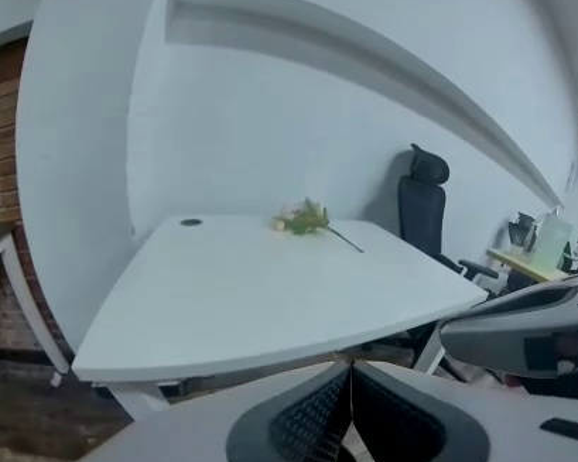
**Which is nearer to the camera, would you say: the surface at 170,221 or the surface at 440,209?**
surface at 170,221

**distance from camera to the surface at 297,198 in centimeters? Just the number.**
90.0

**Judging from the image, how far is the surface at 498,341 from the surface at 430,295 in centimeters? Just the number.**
38.4

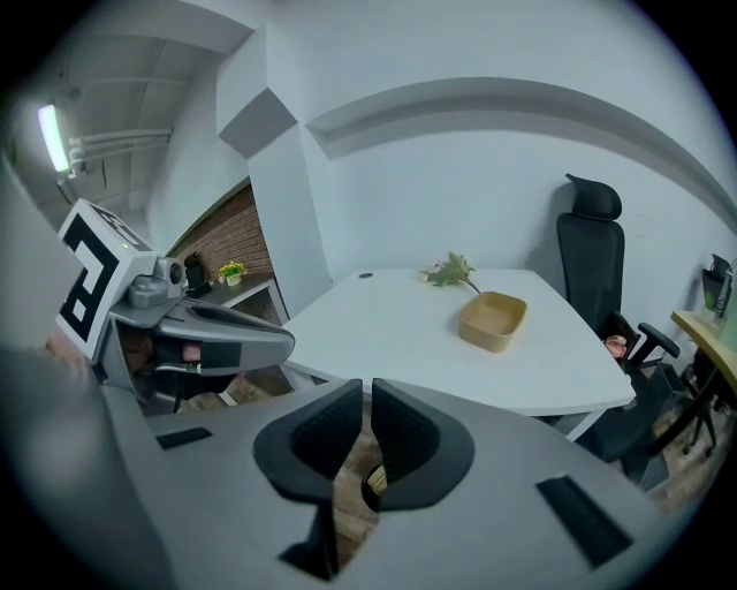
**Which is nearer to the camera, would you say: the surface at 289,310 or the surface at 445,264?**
surface at 445,264

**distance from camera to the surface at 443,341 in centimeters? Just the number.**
33.2

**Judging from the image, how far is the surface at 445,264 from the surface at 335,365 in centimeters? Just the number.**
51.6

